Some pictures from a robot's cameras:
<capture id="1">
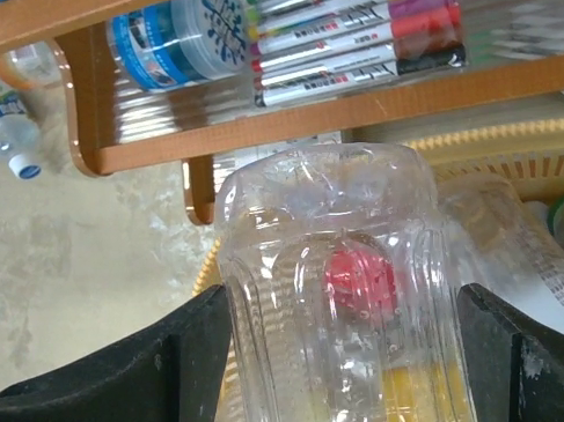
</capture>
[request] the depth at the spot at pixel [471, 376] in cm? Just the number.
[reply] 12.4
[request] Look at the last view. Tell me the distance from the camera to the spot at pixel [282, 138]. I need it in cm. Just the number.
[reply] 35.0
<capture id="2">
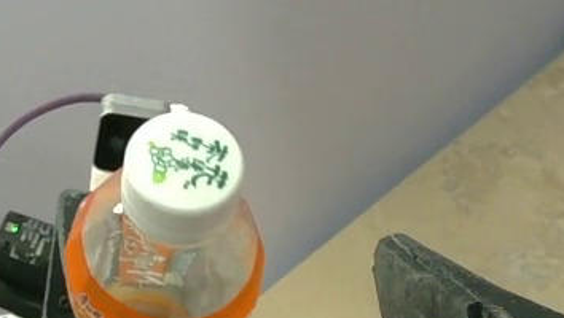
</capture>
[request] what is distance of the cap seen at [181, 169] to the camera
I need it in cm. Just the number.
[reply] 16.2
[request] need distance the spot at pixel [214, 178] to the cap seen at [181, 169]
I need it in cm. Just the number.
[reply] 0.8
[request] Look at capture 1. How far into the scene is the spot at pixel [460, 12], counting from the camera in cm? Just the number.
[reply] 28.4
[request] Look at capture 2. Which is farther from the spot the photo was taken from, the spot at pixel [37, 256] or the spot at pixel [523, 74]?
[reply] spot at pixel [523, 74]
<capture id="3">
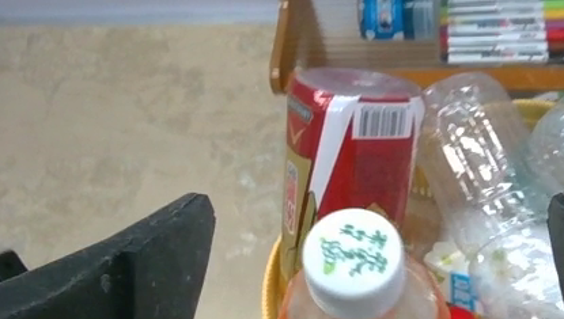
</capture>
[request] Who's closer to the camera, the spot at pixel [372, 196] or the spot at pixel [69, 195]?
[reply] spot at pixel [372, 196]
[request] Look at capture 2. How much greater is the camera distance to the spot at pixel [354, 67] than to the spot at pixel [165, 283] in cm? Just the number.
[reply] 72.1
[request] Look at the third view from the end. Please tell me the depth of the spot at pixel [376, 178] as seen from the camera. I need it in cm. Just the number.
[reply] 15.1
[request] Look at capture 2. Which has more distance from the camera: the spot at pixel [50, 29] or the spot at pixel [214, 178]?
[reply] spot at pixel [50, 29]
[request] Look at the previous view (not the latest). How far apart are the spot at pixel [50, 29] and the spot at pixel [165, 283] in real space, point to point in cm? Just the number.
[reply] 62.7
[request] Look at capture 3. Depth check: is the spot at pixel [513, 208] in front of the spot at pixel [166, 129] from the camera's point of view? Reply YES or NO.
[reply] YES
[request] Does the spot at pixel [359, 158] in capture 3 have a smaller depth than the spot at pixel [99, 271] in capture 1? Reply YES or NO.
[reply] YES
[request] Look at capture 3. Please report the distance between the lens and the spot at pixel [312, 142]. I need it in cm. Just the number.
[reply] 29.6
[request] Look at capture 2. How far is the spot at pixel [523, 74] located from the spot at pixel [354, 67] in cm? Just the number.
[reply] 25.3
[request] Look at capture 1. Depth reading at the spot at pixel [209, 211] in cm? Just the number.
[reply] 54.4
